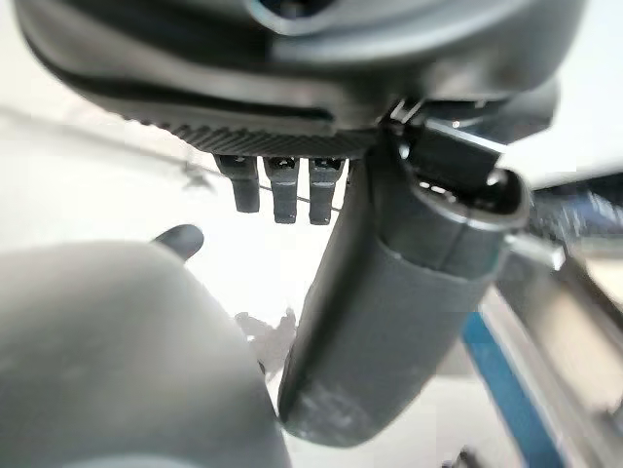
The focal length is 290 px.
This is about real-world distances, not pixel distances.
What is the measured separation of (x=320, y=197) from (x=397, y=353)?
9.4cm

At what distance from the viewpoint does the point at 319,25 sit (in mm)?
41

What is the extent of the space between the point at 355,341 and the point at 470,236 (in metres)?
0.04

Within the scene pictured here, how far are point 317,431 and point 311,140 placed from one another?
0.09m

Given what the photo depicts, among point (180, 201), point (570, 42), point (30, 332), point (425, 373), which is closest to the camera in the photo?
point (570, 42)

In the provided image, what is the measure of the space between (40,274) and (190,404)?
0.10 metres

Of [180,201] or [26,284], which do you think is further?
[180,201]

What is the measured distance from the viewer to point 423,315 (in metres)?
0.06

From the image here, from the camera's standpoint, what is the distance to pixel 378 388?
77 millimetres

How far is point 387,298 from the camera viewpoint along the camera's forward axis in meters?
0.06

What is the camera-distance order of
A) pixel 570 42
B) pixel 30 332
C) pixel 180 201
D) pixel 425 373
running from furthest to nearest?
1. pixel 180 201
2. pixel 30 332
3. pixel 425 373
4. pixel 570 42

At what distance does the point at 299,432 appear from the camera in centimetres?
9.7

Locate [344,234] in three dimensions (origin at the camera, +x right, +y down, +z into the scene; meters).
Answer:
(0.004, -0.003, 0.065)

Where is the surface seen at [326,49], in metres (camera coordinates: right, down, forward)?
(0.000, -0.028, 0.043)

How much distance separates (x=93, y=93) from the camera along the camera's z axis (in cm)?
5.0

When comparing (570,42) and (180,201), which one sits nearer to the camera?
(570,42)

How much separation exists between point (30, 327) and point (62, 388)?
0.108 feet

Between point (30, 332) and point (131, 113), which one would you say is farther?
point (30, 332)

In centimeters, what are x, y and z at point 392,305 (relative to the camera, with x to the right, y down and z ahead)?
(1.4, 1.2, 6.2)

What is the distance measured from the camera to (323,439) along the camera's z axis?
0.10 meters

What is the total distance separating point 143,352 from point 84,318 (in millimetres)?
29

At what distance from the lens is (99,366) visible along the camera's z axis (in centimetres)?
10.5

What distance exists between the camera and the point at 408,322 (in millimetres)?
63
